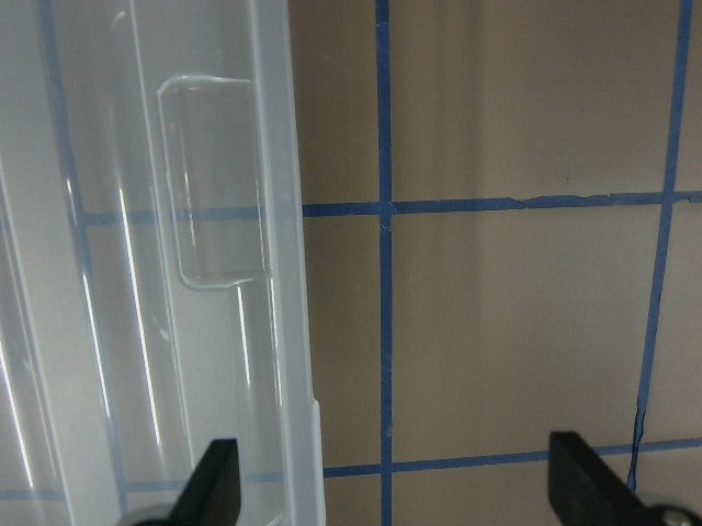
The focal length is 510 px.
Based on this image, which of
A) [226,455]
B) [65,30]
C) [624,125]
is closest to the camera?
[226,455]

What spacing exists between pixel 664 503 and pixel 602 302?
9.21 inches

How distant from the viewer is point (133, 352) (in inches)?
16.51

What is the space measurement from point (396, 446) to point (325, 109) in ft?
0.990

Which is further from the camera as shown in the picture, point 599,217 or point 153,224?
point 599,217

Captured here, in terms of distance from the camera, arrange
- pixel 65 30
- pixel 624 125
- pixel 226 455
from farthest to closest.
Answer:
1. pixel 624 125
2. pixel 65 30
3. pixel 226 455

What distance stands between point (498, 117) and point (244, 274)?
0.238m

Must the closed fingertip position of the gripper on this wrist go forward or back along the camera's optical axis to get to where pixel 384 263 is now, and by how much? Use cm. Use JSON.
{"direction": "forward", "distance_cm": 25.9}

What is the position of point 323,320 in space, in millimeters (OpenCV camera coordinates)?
(-29, 51, 427)

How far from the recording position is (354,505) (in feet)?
1.556

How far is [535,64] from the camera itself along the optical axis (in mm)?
390

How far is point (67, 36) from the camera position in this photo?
0.358 meters

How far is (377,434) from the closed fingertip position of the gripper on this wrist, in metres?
0.314

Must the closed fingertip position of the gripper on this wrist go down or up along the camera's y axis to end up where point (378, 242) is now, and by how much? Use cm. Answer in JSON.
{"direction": "up", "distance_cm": 7.4}

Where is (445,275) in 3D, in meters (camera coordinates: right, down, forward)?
(0.074, 0.013, 0.426)

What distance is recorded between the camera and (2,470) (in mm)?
434

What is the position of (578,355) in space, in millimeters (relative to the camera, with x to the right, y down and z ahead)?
(198, 86, 455)

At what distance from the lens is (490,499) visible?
1.592 feet

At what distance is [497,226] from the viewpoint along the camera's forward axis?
41.9 cm

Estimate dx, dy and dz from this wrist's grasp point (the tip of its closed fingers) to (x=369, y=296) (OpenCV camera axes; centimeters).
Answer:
(-0.1, -2.9, 26.5)

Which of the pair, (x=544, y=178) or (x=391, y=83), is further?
(x=544, y=178)

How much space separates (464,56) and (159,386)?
0.364m

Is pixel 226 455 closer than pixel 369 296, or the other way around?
pixel 226 455

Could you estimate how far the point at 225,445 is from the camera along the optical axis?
0.453 ft

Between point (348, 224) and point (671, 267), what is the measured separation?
286 mm

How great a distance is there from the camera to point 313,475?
239 millimetres

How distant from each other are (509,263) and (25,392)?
41.8 centimetres
